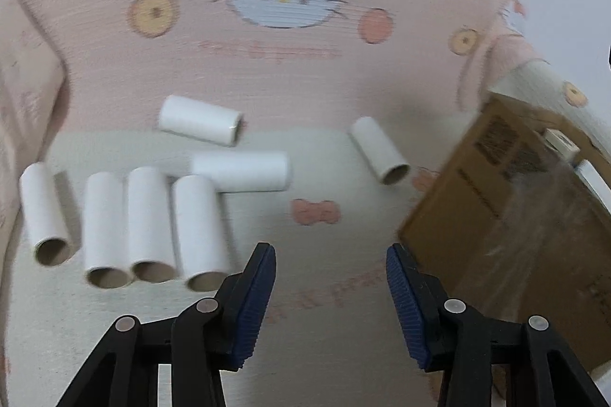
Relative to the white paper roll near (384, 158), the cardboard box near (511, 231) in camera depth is closer.
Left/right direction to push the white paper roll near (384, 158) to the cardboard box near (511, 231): right.
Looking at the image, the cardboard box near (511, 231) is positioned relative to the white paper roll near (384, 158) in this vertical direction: down.
